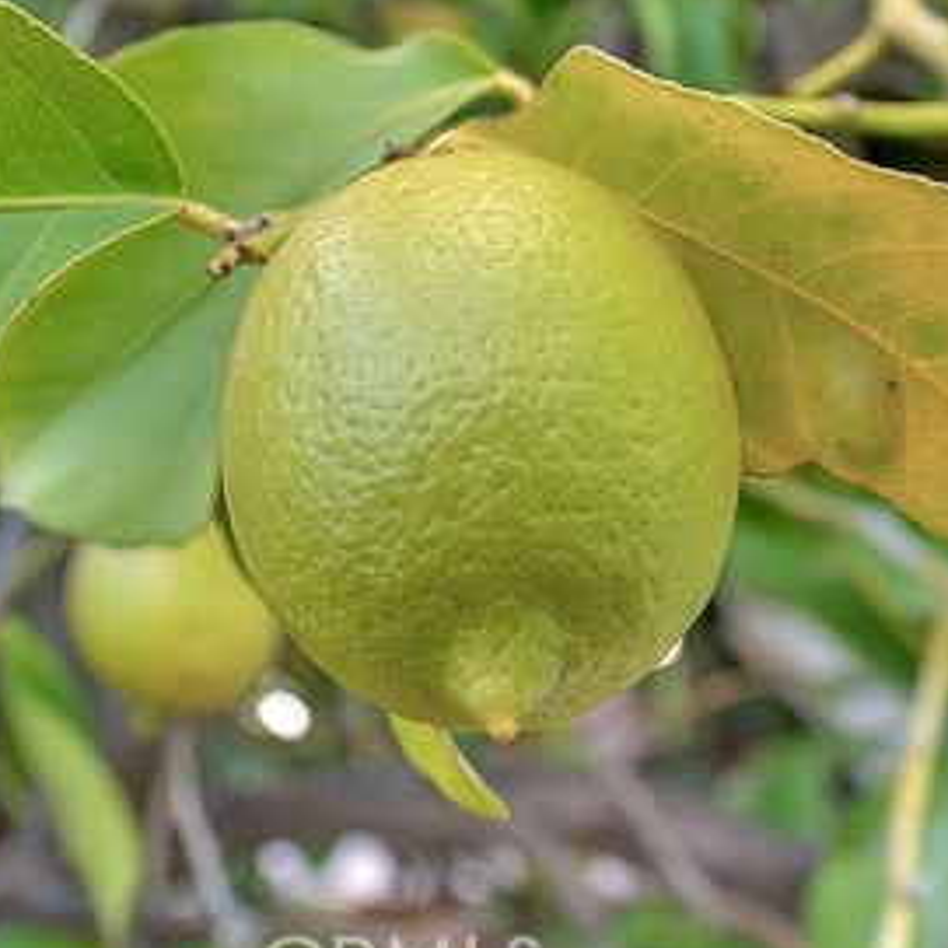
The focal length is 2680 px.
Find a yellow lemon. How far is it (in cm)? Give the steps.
Position in the image: (169, 624)
Edges: (64, 585), (271, 659)
Size in pixels = sqrt((271 - 64)^2 + (659 - 585)^2) = 220 px
Actual size ≈ 4.8 cm
Distance from the camera = focal length * actual size / size in pixels = 2680 * 4.8 / 220 = 58.5 cm
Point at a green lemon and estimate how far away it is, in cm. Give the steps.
Position in the image: (477, 442)
Edges: (442, 162), (519, 729)
Size in pixels = sqrt((519 - 442)^2 + (729 - 162)^2) = 572 px
Actual size ≈ 6.4 cm
Distance from the camera = focal length * actual size / size in pixels = 2680 * 6.4 / 572 = 30.0 cm
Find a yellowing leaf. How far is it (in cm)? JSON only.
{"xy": [876, 316], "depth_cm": 31.2}
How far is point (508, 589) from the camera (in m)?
0.295
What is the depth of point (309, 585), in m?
0.304
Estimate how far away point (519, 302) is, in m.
0.298
